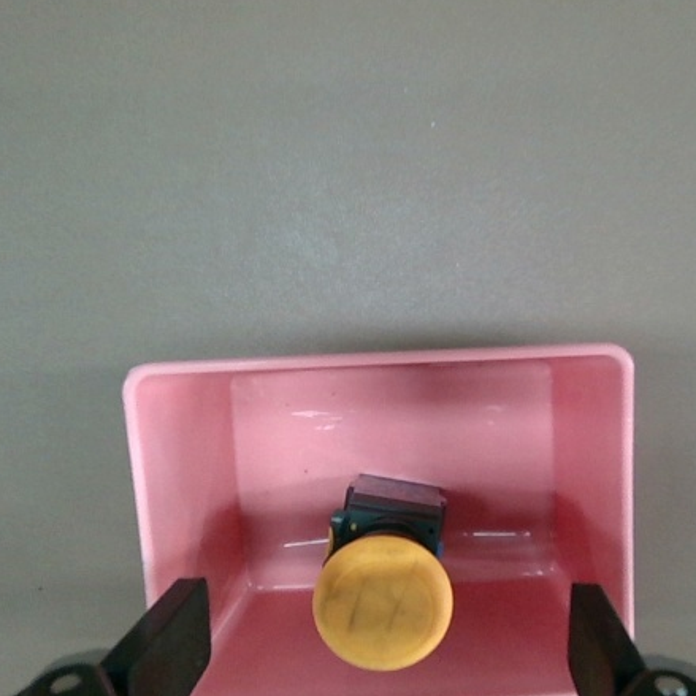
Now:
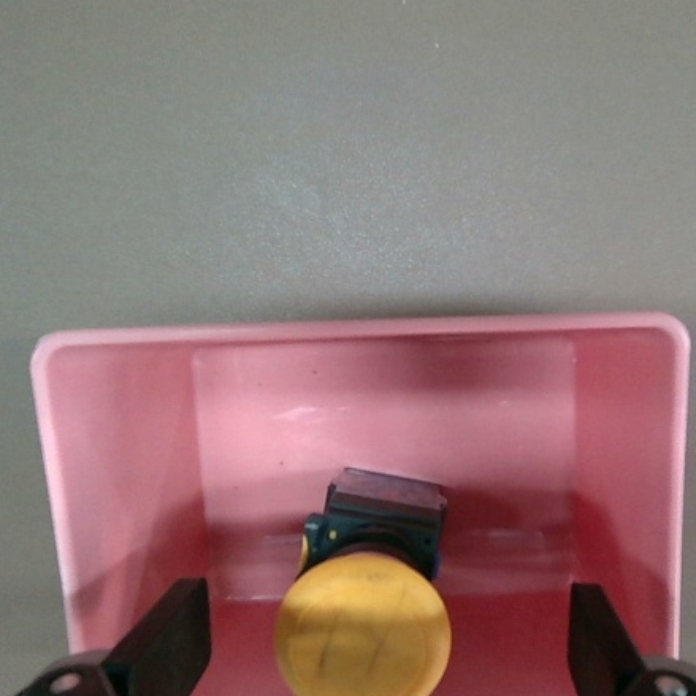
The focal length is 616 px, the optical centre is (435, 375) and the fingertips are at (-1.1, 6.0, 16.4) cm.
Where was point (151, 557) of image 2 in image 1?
[203, 551]
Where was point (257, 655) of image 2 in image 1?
[285, 632]
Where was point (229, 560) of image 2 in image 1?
[261, 555]
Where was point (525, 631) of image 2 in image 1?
[514, 610]
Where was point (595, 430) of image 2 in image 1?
[567, 439]
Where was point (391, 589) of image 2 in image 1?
[406, 561]
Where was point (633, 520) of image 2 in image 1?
[598, 515]
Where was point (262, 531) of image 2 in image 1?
[289, 530]
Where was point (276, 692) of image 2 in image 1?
[306, 660]
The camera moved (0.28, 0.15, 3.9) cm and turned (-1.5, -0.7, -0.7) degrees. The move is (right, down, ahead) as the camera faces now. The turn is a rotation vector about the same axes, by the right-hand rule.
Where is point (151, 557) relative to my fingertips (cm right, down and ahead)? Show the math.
Same point in image 1: (203, 551)
Lens distortion: small
Corrected for the turn = (203, 551) rotated by (1.5, 0.7, 0.7) degrees = (211, 530)
Shift in x = 211 - 151 = 60 px
Pixels from centre = 211 - 435 = -224 px
Depth = (focal length * move right - pixels from centre * move ahead) / shift = (616 * 0.28 - (-224) * 3.9) / 60 = (172.48 - (-873.6)) / 60 = 1046.08 / 60 = 17.4 cm
Right of the camera = (x - centre x) * depth / focal length = (151 - 435) * 17.4 / 616 = -8.0 cm
Down from the camera = (y - centre y) * depth / focal length = (557 - 375) * 17.4 / 616 = 5.1 cm
From the fingertips = (right, down, depth) - fingertips = (-8.0, 5.1, 17.4) - (-1.1, 6.0, 16.4) = (-6.9, -0.9, 1.0) cm
Between the fingers? no
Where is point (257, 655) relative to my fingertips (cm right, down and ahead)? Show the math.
Same point in image 1: (285, 632)
Lens distortion: small
Corrected for the turn = (285, 632) rotated by (1.5, 0.7, 0.7) degrees = (291, 611)
Shift in y = 611 - 655 = -44 px
Pixels from centre = 611 - 375 = 236 px
Depth = (focal length * move down - pixels from centre * move ahead) / shift = (616 * 0.15 - 236 * 3.9) / (-44) = (92.4 - 920.4) / (-44) = -828 / (-44) = 18.8 cm
Right of the camera ~ -5.5 cm
Down from the camera ~ 8.7 cm
From the fingertips = (right, down, depth) - fingertips = (-5.5, 8.7, 18.8) - (-1.1, 6.0, 16.4) = (-4.4, 2.7, 2.4) cm
Between the fingers? no
